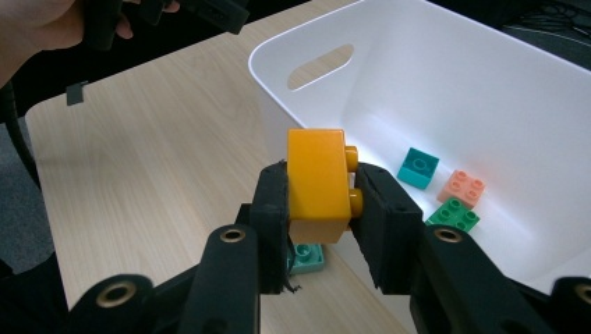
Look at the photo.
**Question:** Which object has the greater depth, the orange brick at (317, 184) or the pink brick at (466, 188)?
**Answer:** The pink brick.

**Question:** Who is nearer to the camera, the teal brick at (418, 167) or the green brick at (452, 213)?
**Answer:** The green brick.

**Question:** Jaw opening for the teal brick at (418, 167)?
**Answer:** 0.032 metres.

